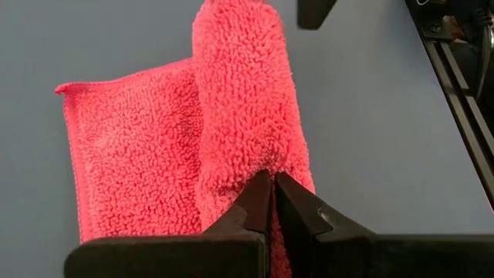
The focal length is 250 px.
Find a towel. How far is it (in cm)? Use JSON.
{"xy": [179, 127], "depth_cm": 13.2}
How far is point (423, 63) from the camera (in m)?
0.173
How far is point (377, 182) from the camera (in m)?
0.130
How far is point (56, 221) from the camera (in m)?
0.106
